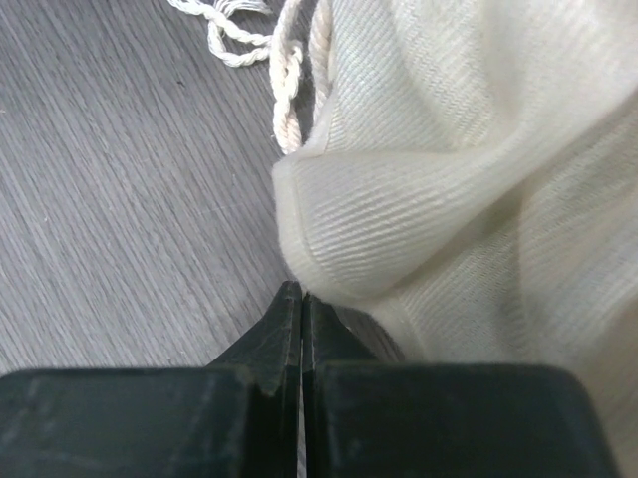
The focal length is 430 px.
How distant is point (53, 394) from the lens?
0.108 feet

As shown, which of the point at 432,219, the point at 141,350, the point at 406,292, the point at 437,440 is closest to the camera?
the point at 437,440

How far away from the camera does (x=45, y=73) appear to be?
170mm

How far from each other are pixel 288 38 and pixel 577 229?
0.128m

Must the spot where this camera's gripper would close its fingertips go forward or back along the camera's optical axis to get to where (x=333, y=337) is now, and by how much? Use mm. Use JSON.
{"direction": "back", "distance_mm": 53}

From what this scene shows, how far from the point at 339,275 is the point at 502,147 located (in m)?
0.058

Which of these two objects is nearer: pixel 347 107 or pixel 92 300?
pixel 347 107

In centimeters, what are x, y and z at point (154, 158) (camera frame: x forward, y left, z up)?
(17.0, 6.5, 3.2)

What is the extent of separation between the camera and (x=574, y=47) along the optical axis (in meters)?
0.118

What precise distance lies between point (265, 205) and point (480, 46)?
0.302ft

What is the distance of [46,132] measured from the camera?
168 millimetres

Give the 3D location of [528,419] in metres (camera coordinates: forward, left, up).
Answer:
(0.032, -0.016, -0.014)

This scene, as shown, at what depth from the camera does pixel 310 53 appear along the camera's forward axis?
0.172 metres

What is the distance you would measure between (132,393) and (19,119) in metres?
0.181

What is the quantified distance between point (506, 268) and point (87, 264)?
0.153 metres

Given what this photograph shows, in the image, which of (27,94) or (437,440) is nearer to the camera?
(437,440)

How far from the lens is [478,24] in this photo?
12.5 cm

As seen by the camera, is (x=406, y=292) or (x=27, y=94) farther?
(x=27, y=94)

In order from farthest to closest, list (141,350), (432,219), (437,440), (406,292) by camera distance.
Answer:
1. (141,350)
2. (406,292)
3. (432,219)
4. (437,440)

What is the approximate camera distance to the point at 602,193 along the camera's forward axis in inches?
5.40

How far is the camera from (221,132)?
0.172 metres

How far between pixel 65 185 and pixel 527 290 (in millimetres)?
174

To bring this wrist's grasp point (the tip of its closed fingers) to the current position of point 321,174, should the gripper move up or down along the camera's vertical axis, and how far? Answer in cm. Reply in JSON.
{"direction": "up", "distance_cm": 3.7}

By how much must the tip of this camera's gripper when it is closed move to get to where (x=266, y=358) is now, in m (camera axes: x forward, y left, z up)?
(-0.065, 0.005, -0.003)

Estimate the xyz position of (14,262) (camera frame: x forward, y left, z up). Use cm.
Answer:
(16.4, 11.8, -0.9)

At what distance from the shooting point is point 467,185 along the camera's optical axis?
115 mm

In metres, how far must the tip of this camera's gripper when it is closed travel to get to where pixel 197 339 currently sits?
0.048
